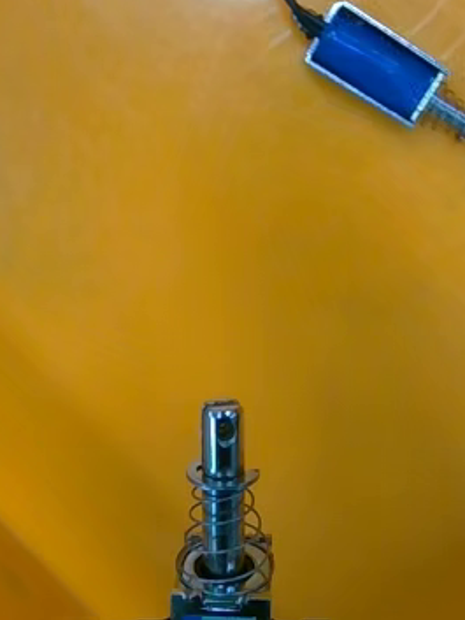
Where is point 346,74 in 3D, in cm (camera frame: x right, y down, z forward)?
(2.6, -5.3, 15.7)

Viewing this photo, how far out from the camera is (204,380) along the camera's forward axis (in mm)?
201

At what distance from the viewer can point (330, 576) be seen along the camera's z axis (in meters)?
0.219

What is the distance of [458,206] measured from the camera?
0.581 ft

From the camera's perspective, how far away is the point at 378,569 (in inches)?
8.52

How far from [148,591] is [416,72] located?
17.8cm

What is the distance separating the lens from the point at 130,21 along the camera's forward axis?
17.0cm

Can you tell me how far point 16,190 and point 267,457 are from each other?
0.105 m

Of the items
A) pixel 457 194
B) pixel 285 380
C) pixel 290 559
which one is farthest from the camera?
pixel 290 559

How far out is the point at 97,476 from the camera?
215 mm

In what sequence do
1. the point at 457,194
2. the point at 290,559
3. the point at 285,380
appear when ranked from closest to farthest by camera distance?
the point at 457,194 → the point at 285,380 → the point at 290,559

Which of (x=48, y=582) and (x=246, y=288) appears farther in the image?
(x=48, y=582)

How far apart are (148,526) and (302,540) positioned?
0.162 feet

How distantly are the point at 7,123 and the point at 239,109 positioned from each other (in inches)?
2.42

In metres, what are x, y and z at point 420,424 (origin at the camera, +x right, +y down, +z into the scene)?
(0.054, 0.033, 0.198)

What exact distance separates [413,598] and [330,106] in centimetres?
15.4

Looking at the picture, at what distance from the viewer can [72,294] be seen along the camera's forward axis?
0.196 metres

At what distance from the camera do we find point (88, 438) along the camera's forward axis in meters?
0.211

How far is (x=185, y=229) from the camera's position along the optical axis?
186 millimetres

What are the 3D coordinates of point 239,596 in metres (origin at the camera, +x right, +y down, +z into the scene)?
(0.001, 0.040, 0.095)

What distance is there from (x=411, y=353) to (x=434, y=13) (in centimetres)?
8.7

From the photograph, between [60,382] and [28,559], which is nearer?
[60,382]

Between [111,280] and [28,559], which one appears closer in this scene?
[111,280]
